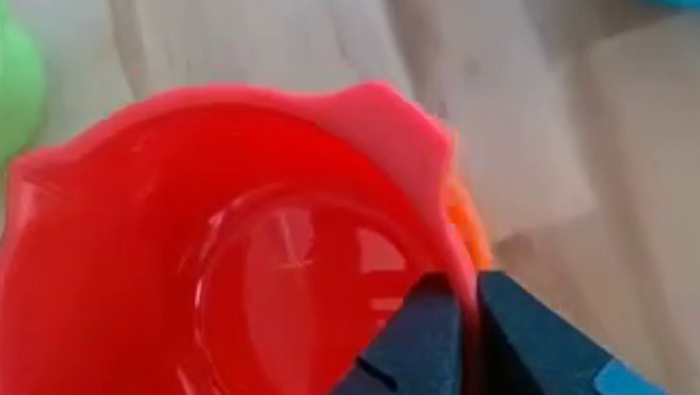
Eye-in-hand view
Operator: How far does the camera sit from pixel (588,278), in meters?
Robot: 0.211 m.
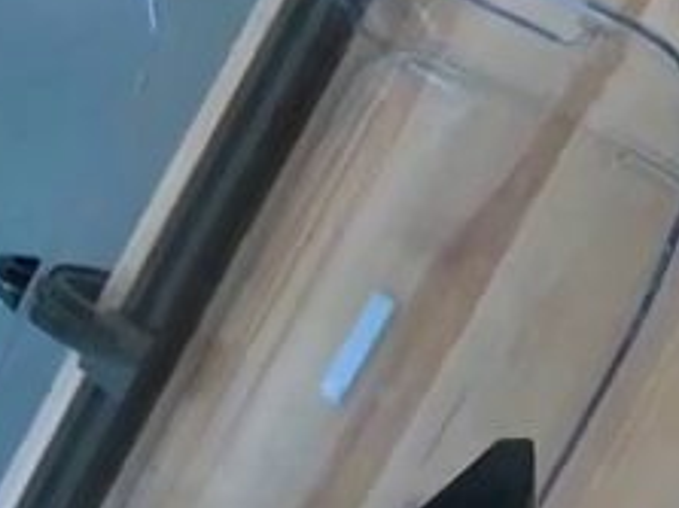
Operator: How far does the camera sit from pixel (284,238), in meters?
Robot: 0.377 m.
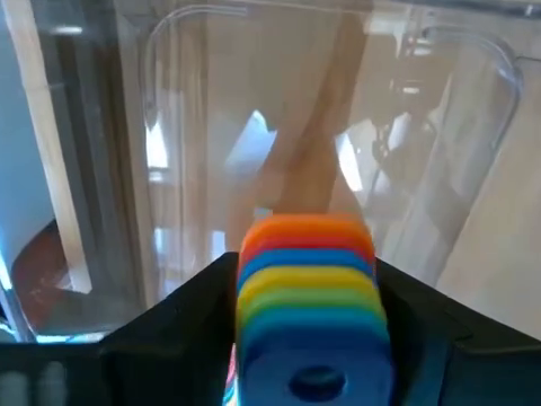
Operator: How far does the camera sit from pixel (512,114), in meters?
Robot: 0.141 m.
